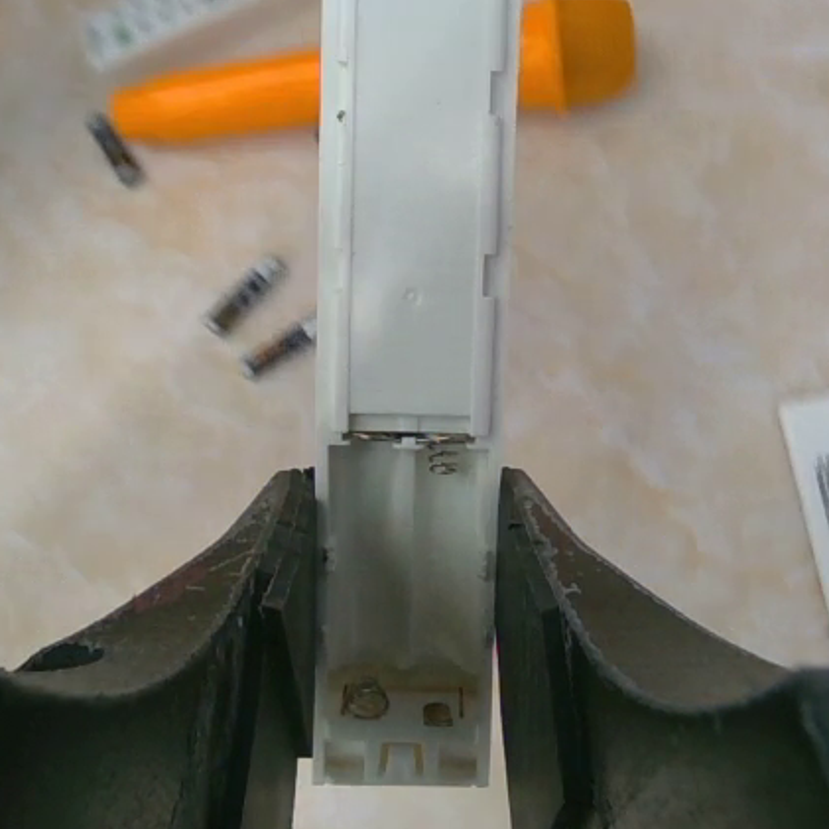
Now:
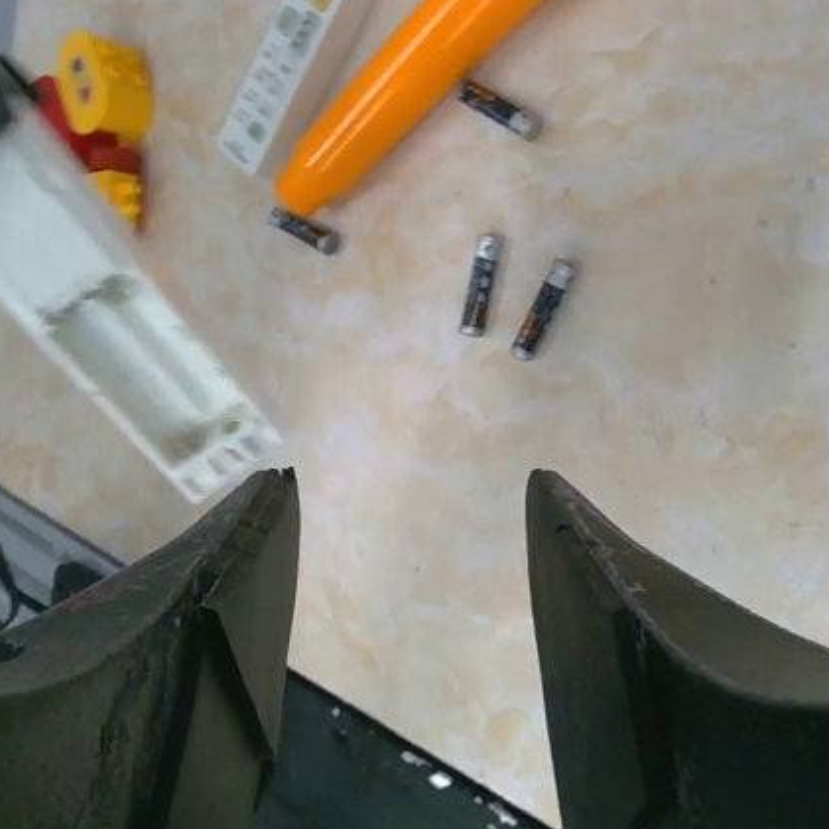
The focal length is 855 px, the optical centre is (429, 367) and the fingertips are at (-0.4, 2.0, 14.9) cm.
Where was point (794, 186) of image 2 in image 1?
[521, 369]
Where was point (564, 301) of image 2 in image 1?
[306, 349]
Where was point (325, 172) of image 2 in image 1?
[166, 115]
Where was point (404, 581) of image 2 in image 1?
[18, 508]
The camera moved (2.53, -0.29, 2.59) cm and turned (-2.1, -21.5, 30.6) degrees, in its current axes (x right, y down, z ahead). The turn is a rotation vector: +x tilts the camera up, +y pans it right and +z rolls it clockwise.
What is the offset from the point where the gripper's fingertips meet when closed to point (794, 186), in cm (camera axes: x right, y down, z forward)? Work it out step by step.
In image 1: (521, 369)
Lens distortion: too large to triangulate
Depth ≈ 28.7 cm
Right of the camera = (x − centre x) × depth / focal length = (794 − 429) × 28.7 / 855 = 12.3 cm
Down from the camera = (y − centre y) × depth / focal length = (186 − 367) × 28.7 / 855 = -6.1 cm
From the fingertips = (right, down, depth) − fingertips = (12.3, -6.1, 28.7) − (-0.4, 2.0, 14.9) = (12.7, -8.1, 13.8) cm
Is that point where the fingertips would close? no
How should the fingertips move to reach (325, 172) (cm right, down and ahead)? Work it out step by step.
In image 1: (166, 115)
Lens distortion: small
Corrected for the turn = (166, 115) rotated by (2.1, 21.5, -30.6) degrees = (386, 178)
Disparity in x = 386 − 325 = 61 px
Pixels from centre = 386 − 429 = -43 px
Depth = (focal length × move right − pixels from centre × move ahead) / disparity = (855 × 2.53 − (-43) × 2.59) / 61 = (2163.15 − (-111.37)) / 61 = 2274.52 / 61 = 37.3 cm
Right of the camera = (x − centre x) × depth / focal length = (325 − 429) × 37.3 / 855 = -4.5 cm
Down from the camera = (y − centre y) × depth / focal length = (172 − 367) × 37.3 / 855 = -8.5 cm
From the fingertips = (right, down, depth) − fingertips = (-4.5, -8.5, 37.3) − (-0.4, 2.0, 14.9) = (-4.1, -10.5, 22.4) cm
Is that point where the fingertips would close? no
